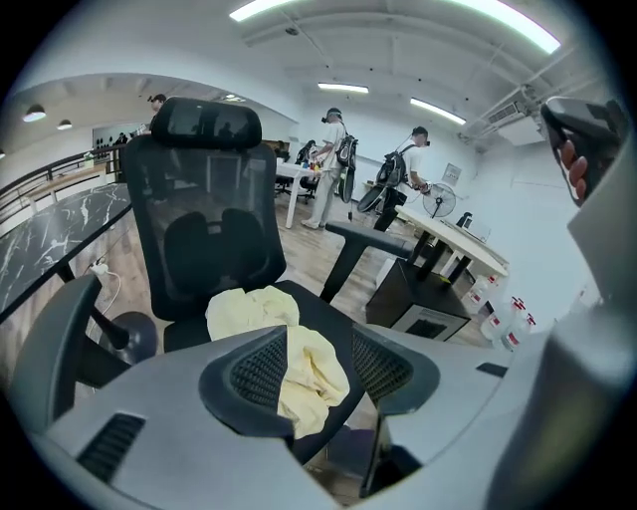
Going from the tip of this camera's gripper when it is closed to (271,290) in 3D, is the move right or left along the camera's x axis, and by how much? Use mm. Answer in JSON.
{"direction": "left", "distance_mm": 192}

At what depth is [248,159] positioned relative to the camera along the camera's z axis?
0.505 meters

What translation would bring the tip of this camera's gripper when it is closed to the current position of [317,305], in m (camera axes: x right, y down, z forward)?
(-0.015, 0.168, 0.477)

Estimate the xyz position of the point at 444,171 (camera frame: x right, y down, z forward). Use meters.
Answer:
(4.398, -2.772, 3.968)

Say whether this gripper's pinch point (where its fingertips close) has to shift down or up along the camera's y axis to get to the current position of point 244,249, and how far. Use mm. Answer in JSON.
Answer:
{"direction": "up", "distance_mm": 59}

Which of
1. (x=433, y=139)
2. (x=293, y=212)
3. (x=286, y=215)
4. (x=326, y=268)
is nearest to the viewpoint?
(x=326, y=268)

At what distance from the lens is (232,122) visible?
1.303ft

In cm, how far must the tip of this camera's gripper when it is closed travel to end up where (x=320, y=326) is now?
45.1

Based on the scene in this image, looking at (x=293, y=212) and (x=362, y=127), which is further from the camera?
(x=362, y=127)

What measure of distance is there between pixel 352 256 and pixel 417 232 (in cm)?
495.3

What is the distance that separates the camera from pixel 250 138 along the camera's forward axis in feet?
1.511

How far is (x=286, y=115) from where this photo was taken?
4.201 meters

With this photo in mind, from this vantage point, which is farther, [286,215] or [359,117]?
[359,117]

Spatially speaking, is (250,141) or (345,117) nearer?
(250,141)

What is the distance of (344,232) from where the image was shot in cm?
47.2

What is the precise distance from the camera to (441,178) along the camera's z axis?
4118 millimetres

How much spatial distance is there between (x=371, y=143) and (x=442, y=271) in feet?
15.909

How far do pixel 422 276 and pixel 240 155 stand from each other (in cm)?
126.5

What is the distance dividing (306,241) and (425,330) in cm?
172.7

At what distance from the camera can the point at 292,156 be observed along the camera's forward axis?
239.49 inches

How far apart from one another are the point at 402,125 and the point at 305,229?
524.7 cm

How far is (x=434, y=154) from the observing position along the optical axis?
152.35 inches

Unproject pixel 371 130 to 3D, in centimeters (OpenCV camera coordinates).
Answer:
(189.2, -428.9, 434.9)

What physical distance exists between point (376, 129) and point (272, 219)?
19.589ft

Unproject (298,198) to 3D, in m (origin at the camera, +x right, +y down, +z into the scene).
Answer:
(-0.566, -1.431, 3.959)

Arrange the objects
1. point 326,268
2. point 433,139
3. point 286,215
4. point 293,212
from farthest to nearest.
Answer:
point 433,139
point 286,215
point 293,212
point 326,268

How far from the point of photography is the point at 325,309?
0.575m
